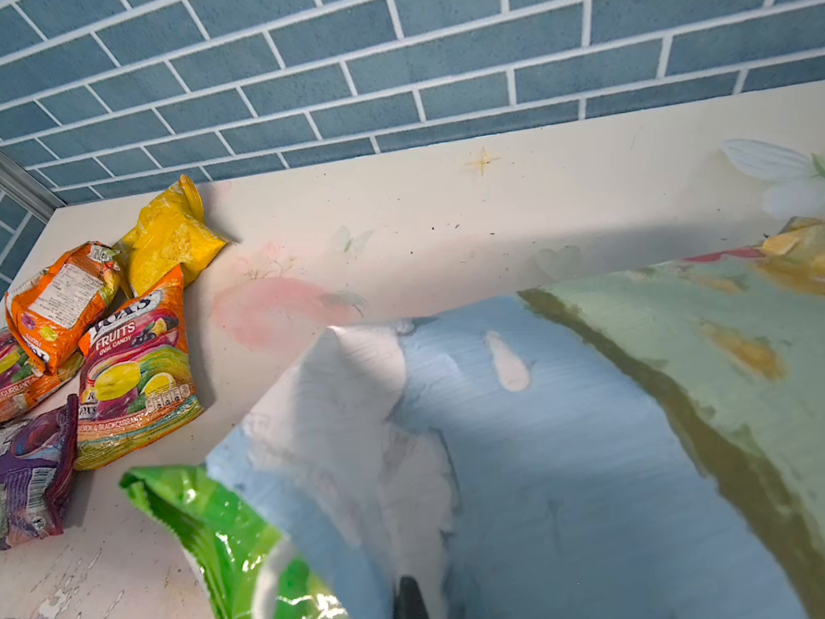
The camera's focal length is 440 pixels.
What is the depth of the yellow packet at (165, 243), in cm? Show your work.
Actual size ~ 10.0 cm
Edges: (139, 212), (195, 278)
Apparent size = sqrt((195 - 139)**2 + (278 - 212)**2) = 87 px
Depth = focal length * actual size / apparent size = 440 * 10.0 / 87 = 50.6 cm
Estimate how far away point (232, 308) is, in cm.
44.9
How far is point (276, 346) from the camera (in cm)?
40.9
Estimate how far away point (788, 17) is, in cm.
33.8
